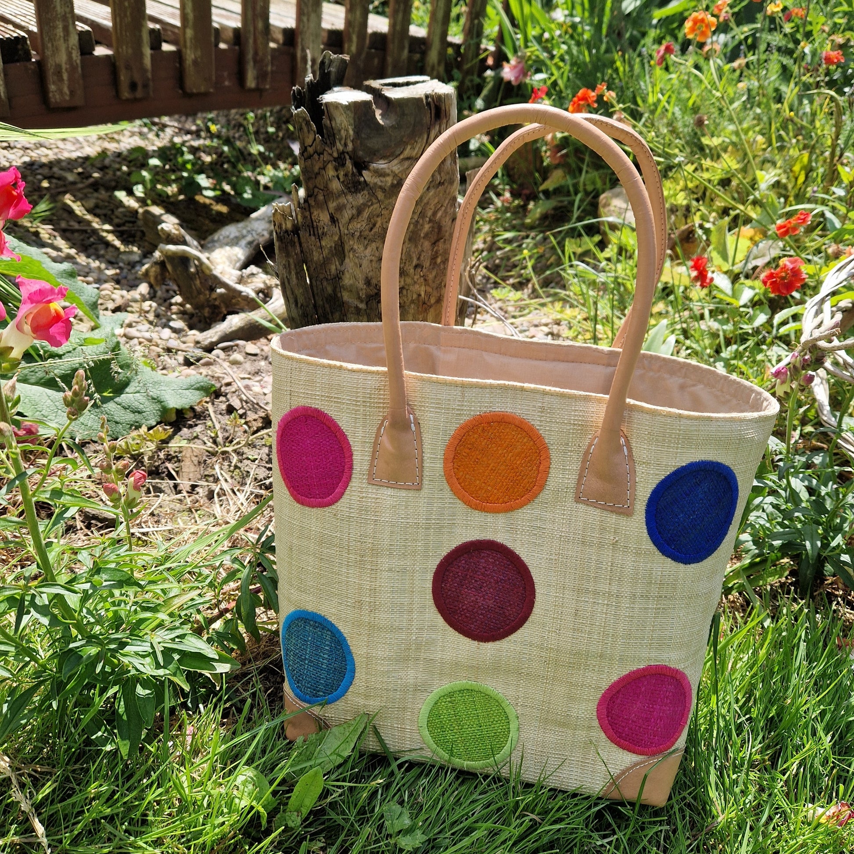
- I'm about to grab the split driftwood log at 363,197. How wide is it?
- 16.4 cm
- Give me the width of the green leaf at 109,382, please.
- 12.8 cm
- In the real world, how wide is the embroidered circle outline at 461,486?
- 7.7 cm
